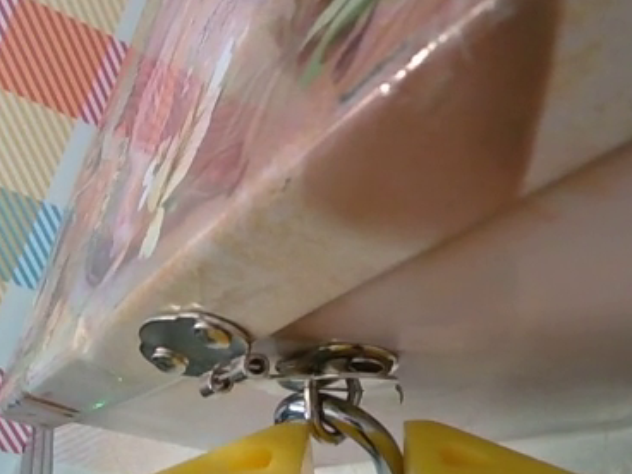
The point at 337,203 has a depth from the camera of 5.9 cm.
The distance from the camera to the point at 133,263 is 9.6 cm.
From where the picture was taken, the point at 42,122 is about 65.5 cm away.
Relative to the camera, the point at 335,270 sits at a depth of 7.2 cm.
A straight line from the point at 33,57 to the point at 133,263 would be 61.7 cm long.
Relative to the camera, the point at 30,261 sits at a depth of 68.1 cm.
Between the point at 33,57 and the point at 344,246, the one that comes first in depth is the point at 344,246.
